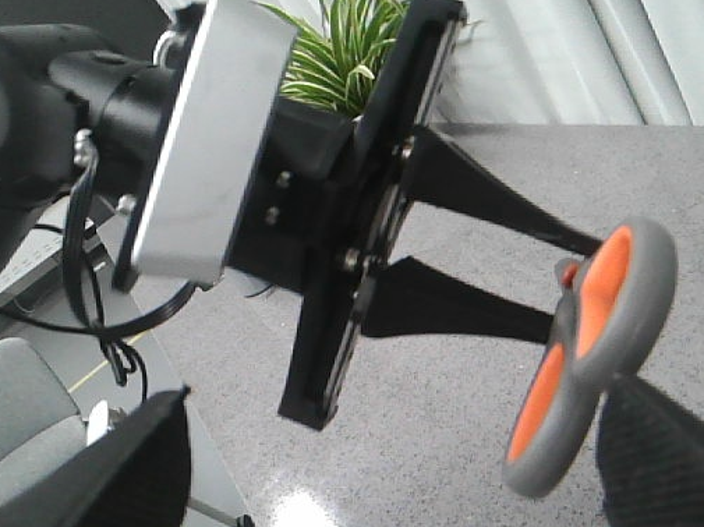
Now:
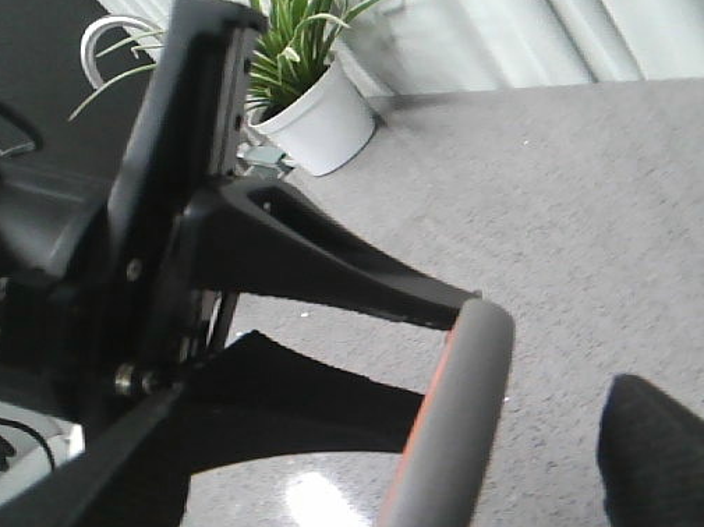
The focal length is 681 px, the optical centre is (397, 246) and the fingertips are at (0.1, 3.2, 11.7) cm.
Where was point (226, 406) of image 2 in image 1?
[412, 291]
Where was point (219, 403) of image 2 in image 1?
[407, 288]
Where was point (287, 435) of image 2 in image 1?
[453, 318]
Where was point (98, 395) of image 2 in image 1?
[324, 271]
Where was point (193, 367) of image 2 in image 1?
[380, 269]
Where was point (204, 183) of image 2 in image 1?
[410, 129]
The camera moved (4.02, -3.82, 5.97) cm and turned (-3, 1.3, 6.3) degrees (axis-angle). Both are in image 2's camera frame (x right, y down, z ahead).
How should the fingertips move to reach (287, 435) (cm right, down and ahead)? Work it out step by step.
In image 1: (453, 318)
Lens distortion: small
Corrected for the turn = (453, 318) rotated by (3, -1.3, -6.3) degrees = (443, 276)
Disparity in y = 276 - 435 = -159 px
Pixels from centre = 276 - 246 = 30 px
Depth = (focal length × move down - pixels from centre × move ahead) / disparity = (681 × (-3.82) - 30 × 5.97) / (-159) = (-2601.42 - 179.1) / (-159) = -2780.52 / (-159) = 17.5 cm
Right of the camera = (x - centre x) × depth / focal length = (287 - 397) × 17.5 / 681 = -2.8 cm
Down from the camera = (y - centre y) × depth / focal length = (435 - 246) × 17.5 / 681 = 4.9 cm
Offset = (right, down, depth) - fingertips = (-2.8, 4.9, 17.5) - (0.1, 3.2, 11.7) = (-2.9, 1.7, 5.8) cm
Between the fingers? no
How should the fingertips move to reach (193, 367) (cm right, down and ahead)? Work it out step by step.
In image 1: (380, 269)
Lens distortion: small
Corrected for the turn = (380, 269) rotated by (3, -1.3, -6.3) degrees = (365, 236)
Disparity in x = 365 - 193 = 172 px
Pixels from centre = 365 - 397 = -32 px
Depth = (focal length × move right - pixels from centre × move ahead) / disparity = (681 × 4.02 - (-32) × 5.97) / 172 = (2737.62 - (-191.04)) / 172 = 2928.66 / 172 = 17.0 cm
Right of the camera = (x - centre x) × depth / focal length = (193 - 397) × 17.0 / 681 = -5.1 cm
Down from the camera = (y - centre y) × depth / focal length = (367 - 246) × 17.0 / 681 = 3.0 cm
Offset = (right, down, depth) - fingertips = (-5.1, 3.0, 17.0) - (0.1, 3.2, 11.7) = (-5.2, -0.2, 5.3) cm
Between the fingers? no
